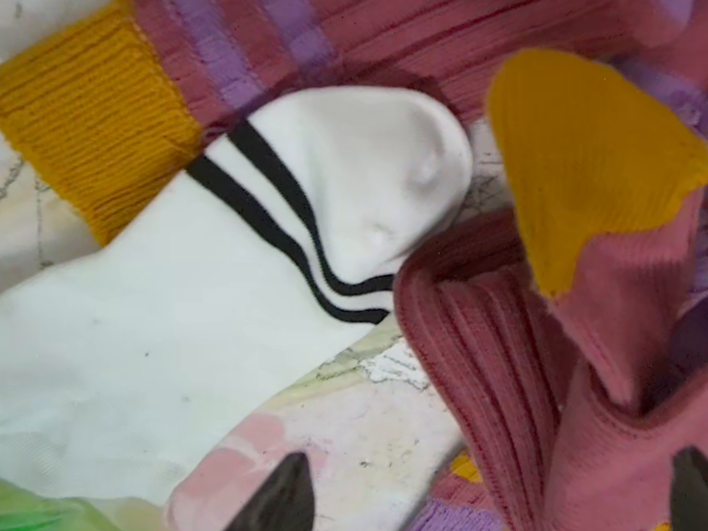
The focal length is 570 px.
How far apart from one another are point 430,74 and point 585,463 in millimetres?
95

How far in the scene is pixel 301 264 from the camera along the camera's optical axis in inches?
7.11

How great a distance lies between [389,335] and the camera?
0.21 meters

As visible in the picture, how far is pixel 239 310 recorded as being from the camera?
193 mm

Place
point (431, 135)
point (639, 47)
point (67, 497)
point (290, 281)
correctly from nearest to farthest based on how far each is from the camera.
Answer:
point (639, 47) < point (431, 135) < point (290, 281) < point (67, 497)

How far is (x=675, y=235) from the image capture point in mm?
114

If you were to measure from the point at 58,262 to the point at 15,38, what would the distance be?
0.06 metres

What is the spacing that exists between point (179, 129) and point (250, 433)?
0.374ft

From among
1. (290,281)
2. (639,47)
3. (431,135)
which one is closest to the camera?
(639,47)

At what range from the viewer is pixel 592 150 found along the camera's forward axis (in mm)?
99

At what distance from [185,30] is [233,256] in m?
0.06

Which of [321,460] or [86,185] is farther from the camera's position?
[321,460]

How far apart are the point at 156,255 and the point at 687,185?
0.14 meters

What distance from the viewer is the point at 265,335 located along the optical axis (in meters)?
0.20

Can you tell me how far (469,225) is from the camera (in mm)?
178

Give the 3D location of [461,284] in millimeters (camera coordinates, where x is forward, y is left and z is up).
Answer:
(164, -31, -5)

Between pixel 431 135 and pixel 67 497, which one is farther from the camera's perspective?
pixel 67 497

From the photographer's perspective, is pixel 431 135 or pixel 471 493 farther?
pixel 471 493

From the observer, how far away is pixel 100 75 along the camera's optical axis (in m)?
0.15

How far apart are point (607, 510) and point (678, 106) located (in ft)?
0.31

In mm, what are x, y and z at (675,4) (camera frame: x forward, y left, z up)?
(99, -64, 48)

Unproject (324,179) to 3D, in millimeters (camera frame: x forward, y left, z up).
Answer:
(156, 7, 22)

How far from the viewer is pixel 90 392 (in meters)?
0.21
